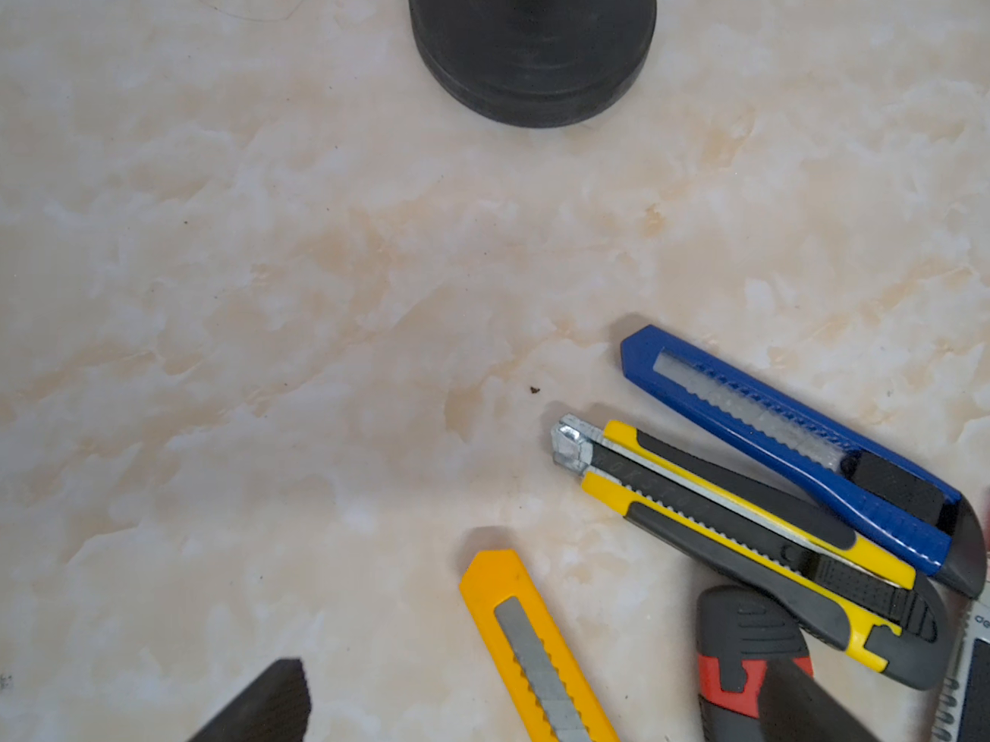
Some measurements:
Looking at this frame, should the TCP go left to align with the yellow handle @ (494, 579)? (yes/no)
Answer: yes
Along the direction of approach, how far does the yellow handle @ (494, 579) lie ahead of the tips, in inches? Round it. Tell me briefly.
Answer: Approximately 3 in.
